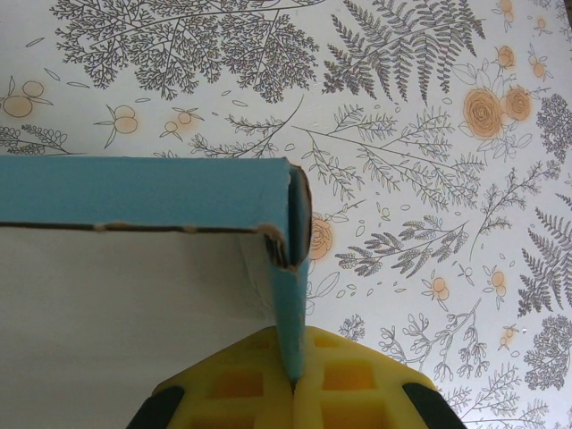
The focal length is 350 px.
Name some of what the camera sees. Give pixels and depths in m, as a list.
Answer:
- fern-printed bench [401,135]: 0.243 m
- paper box [144,193]: 0.063 m

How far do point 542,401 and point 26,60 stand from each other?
415 mm

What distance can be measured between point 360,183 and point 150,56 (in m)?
0.145

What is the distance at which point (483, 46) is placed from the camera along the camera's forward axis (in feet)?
0.903

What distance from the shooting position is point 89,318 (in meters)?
0.148

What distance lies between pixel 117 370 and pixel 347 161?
172 mm

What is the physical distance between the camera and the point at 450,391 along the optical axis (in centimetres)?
24.7

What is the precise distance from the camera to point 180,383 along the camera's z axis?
6.5 centimetres

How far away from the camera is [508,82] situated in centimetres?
28.3

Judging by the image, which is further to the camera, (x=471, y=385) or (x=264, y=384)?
(x=471, y=385)

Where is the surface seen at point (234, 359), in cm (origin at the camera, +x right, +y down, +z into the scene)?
(-1.1, 3.1, 7.4)

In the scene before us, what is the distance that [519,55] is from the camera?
290 millimetres

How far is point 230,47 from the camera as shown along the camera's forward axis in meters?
0.204

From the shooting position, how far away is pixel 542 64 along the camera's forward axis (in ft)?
0.980

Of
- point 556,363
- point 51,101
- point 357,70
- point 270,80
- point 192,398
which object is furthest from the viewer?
point 556,363

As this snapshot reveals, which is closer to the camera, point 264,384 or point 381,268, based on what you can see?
point 264,384

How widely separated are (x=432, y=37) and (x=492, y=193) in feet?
0.420

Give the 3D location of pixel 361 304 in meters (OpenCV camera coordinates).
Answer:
(0.047, 0.058, 0.225)
